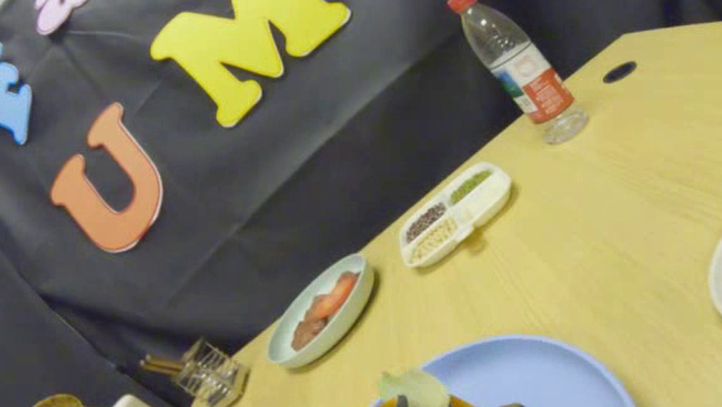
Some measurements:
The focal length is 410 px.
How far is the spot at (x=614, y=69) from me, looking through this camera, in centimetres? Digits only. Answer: 50.7
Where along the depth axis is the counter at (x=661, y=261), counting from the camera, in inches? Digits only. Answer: 7.8
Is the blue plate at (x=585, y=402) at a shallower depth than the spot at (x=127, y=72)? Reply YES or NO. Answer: YES
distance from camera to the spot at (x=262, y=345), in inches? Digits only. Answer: 28.9
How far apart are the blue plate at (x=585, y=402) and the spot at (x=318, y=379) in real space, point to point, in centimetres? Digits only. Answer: 34.7
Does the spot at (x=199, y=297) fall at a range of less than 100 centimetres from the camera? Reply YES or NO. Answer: YES
